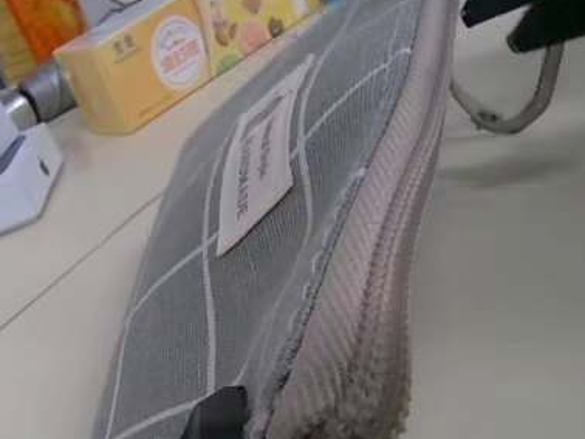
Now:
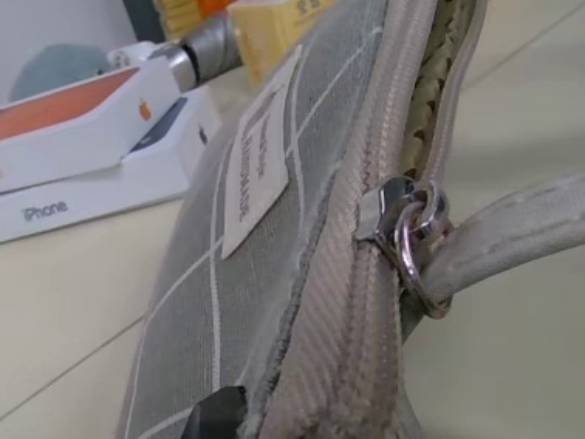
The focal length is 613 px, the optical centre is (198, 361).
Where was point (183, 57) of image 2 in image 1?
[22, 101]
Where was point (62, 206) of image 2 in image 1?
out of view
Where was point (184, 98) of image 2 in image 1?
[23, 135]
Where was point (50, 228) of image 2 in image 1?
out of view
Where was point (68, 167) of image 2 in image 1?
out of view
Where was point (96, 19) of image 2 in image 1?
out of view
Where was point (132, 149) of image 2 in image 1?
out of view
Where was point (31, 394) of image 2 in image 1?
out of view
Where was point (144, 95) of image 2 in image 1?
out of view
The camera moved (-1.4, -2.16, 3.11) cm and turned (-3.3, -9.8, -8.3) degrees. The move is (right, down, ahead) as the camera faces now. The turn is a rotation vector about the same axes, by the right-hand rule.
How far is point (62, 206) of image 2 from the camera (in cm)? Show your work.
Same point in image 1: out of view, so can't triangulate
Depth ≈ 35.0 cm
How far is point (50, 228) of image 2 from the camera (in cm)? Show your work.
Same point in image 1: out of view, so can't triangulate
Depth ≈ 36.0 cm
